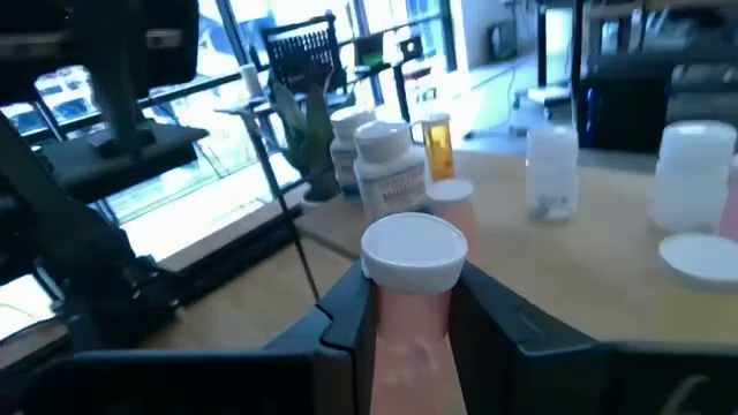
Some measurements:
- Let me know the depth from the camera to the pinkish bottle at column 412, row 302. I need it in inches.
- 3.5in or so.
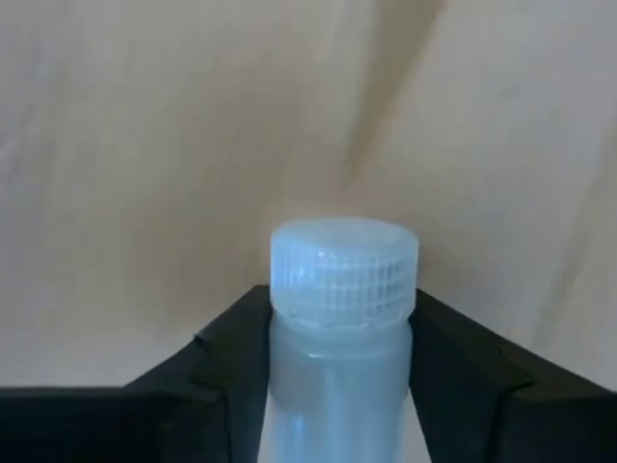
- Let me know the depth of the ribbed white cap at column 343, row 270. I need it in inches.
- 3.2in or so.
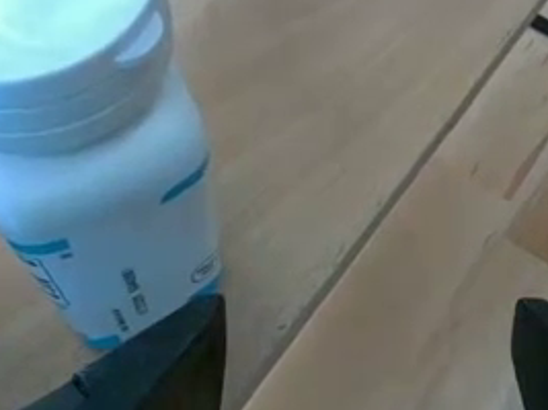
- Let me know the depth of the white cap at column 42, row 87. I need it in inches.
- 3.4in or so.
